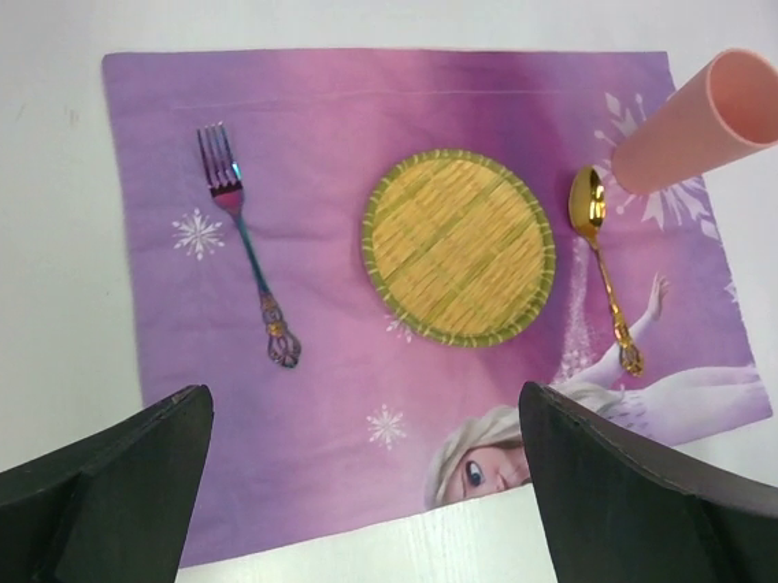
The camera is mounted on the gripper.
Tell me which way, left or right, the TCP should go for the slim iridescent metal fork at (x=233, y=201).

From what I can see, left.

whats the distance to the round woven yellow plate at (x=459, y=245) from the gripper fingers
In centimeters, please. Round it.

It measures 35 cm.

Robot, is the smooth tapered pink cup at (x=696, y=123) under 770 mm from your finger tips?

yep

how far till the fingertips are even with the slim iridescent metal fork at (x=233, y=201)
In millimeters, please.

The slim iridescent metal fork at (x=233, y=201) is 278 mm ahead.

